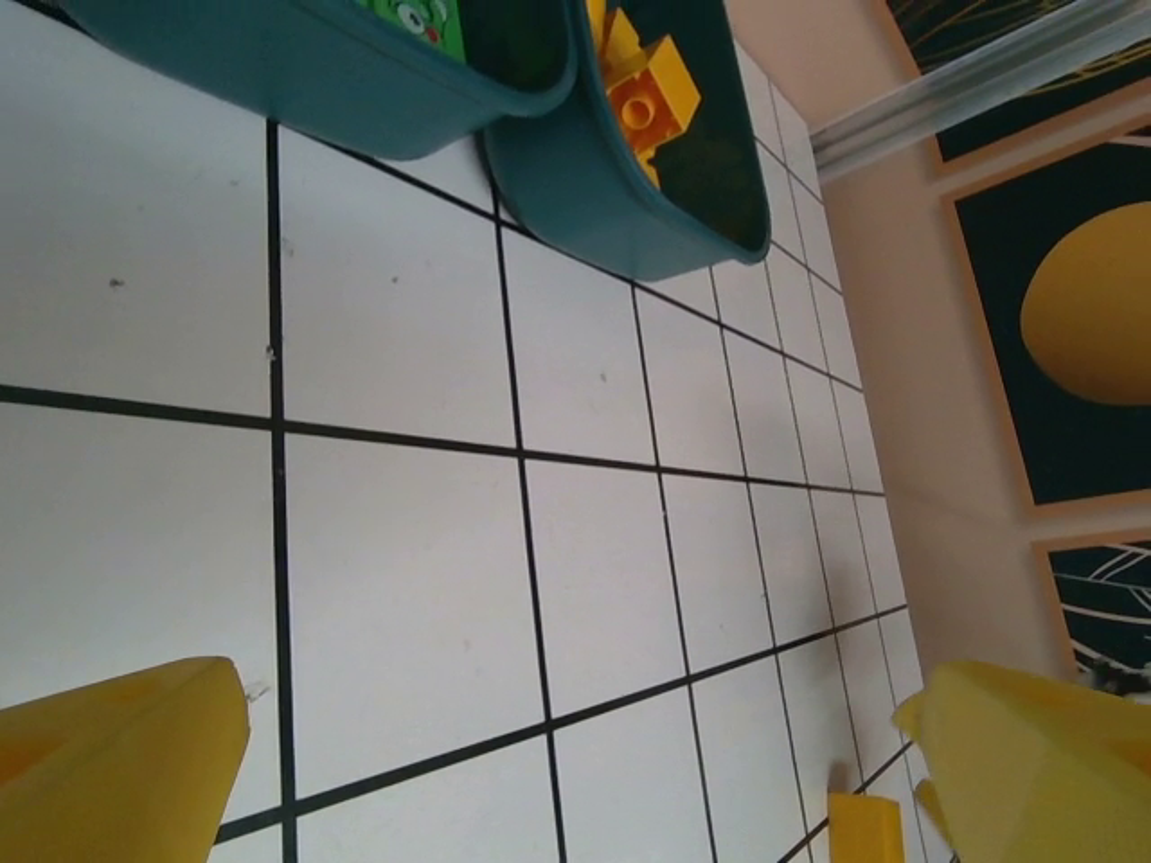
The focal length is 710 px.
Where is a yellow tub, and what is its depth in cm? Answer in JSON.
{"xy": [621, 180], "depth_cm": 26.0}
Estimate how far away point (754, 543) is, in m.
0.418
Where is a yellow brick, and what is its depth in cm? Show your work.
Pixel: (864, 827)
Edge pixels: (829, 827), (901, 827)
Size in pixels = 901 − 829 = 72 px
Real size ≈ 4.0 cm
Distance = focal length × real size ÷ size in pixels = 710 × 4.0 ÷ 72 = 39.4 cm
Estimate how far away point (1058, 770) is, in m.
0.069
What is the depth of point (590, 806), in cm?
26.0
